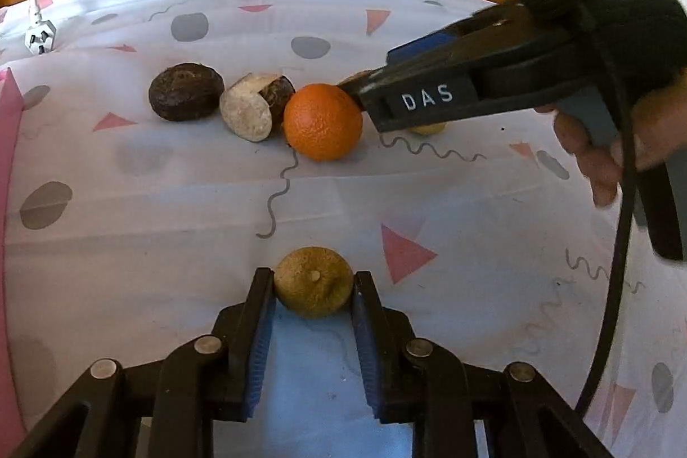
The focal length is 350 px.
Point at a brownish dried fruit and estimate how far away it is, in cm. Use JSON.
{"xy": [312, 286], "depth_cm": 10.5}
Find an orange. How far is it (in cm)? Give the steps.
Location: (323, 121)
Edge pixels: (282, 122), (362, 122)
Size in the image = 362 - 282 = 80 px
Physical size ≈ 3.8 cm
Distance = focal length * physical size / size in the image = 350 * 3.8 / 80 = 16.6 cm
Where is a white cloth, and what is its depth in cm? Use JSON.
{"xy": [201, 203], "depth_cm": 14.2}
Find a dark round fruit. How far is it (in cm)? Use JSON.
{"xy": [185, 91], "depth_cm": 17.0}
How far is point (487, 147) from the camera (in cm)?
20.0
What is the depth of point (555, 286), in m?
0.131
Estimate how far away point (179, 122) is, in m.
0.177
